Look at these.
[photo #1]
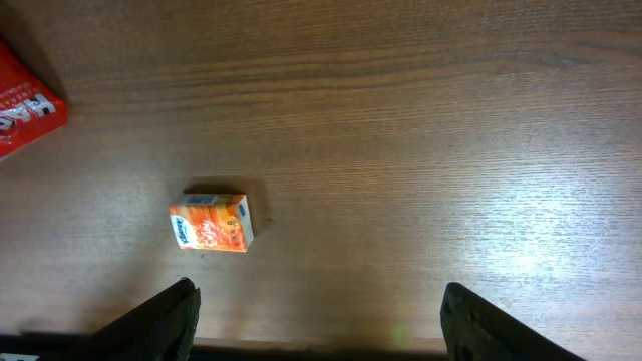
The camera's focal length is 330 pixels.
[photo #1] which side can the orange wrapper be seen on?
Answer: left
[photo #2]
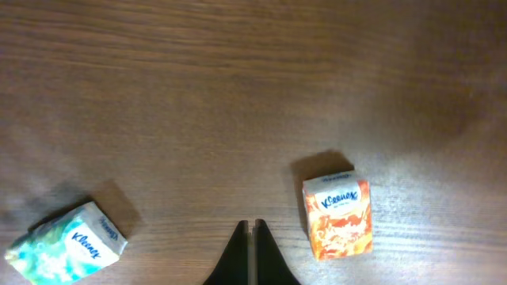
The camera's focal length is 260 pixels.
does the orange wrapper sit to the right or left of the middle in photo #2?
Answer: right
